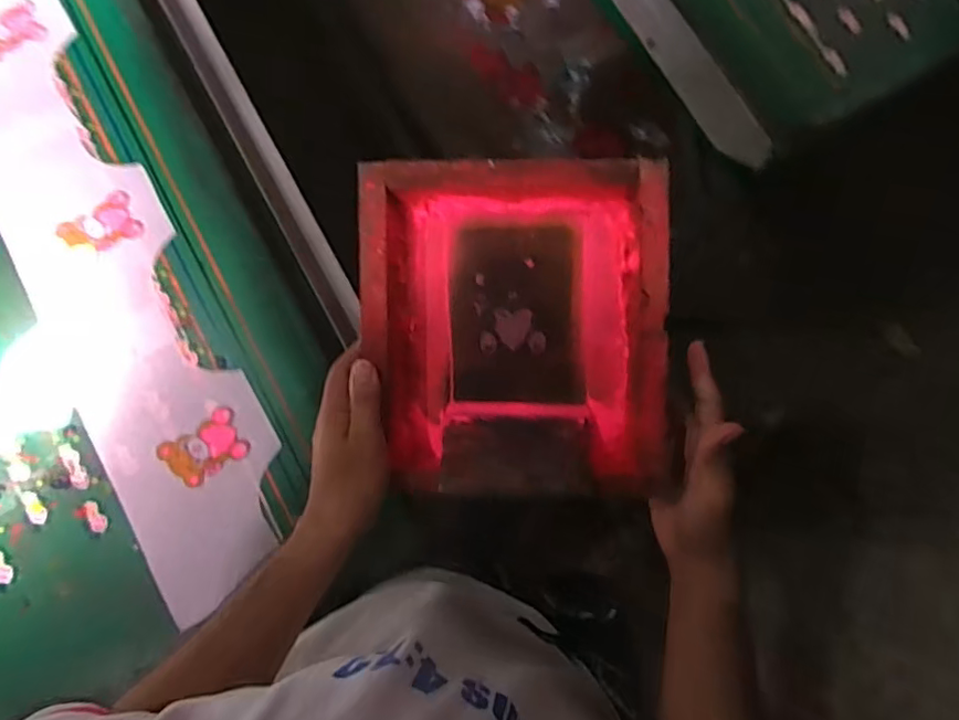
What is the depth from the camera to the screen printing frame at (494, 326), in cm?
49.4
